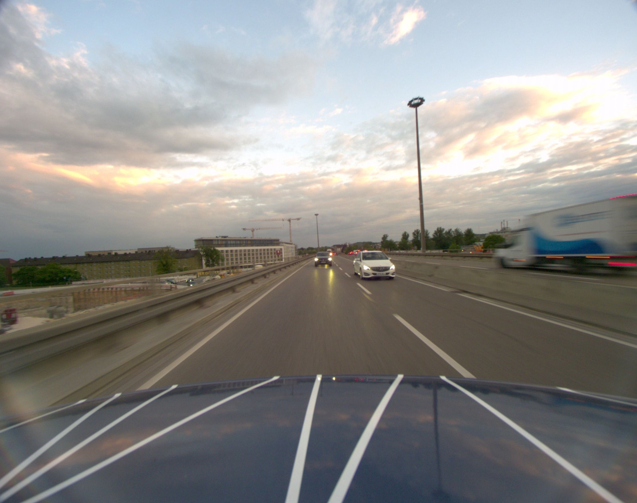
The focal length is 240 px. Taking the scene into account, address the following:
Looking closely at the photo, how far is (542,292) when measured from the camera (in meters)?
6.23

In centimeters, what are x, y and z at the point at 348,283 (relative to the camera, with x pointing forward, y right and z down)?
(1244, 152, 164)

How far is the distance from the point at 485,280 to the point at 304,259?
1184 inches

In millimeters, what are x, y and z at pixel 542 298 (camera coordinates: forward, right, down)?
(6180, 5771, 1217)

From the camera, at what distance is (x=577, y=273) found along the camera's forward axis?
39.3ft

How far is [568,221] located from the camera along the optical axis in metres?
10.7

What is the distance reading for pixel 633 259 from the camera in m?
8.49

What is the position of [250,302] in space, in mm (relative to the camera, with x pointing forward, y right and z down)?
(8256, -2365, 1761)

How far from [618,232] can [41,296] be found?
12080 cm

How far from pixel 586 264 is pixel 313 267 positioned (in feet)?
62.4

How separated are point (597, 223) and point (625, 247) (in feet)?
4.26

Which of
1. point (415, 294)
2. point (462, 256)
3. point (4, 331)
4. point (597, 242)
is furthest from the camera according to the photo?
point (4, 331)

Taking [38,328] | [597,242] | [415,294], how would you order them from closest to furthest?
[415,294]
[597,242]
[38,328]

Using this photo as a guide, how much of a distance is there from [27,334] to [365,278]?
47.3 meters

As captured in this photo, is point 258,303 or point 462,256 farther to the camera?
point 462,256

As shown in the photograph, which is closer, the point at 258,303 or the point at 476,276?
the point at 258,303

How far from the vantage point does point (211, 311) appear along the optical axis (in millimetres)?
6430

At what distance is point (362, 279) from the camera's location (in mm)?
13802

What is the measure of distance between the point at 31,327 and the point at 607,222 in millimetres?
60587

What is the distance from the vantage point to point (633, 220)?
8482 millimetres

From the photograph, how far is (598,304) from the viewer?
16.2ft

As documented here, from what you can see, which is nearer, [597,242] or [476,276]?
[476,276]

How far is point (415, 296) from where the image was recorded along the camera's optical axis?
845 cm
